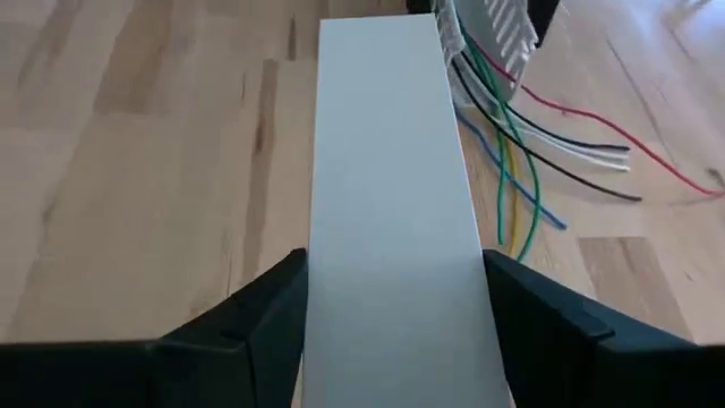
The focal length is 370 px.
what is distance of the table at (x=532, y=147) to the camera around 22.8 cm
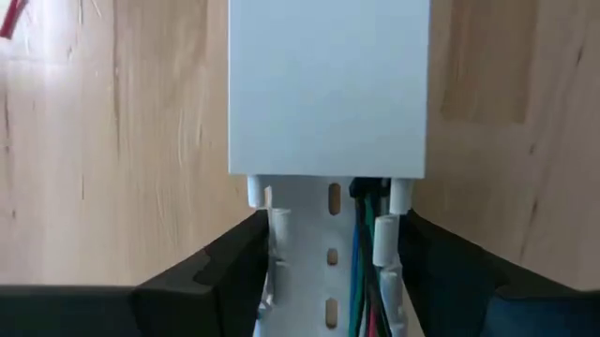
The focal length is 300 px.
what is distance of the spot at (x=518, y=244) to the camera around 11.4 cm
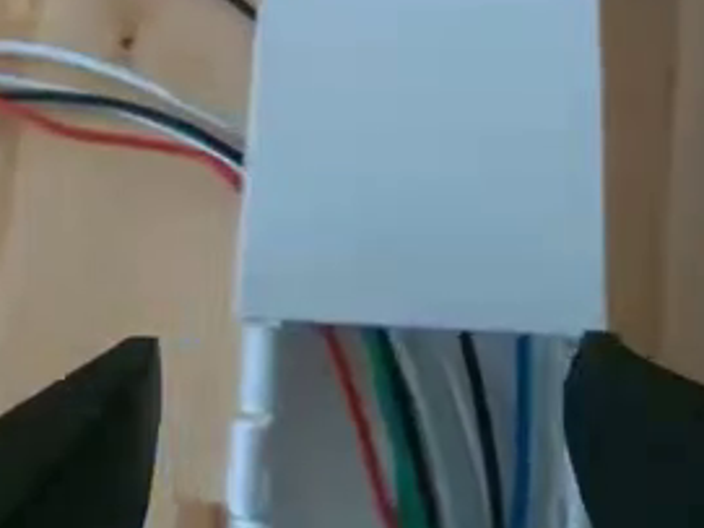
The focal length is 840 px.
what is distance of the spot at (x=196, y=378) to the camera around 16.4 cm
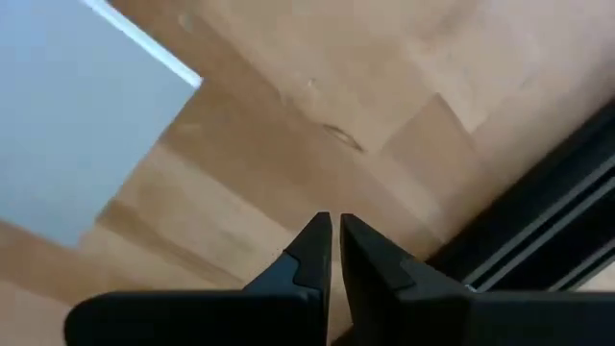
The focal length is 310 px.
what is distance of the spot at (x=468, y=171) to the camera around 15.1 cm
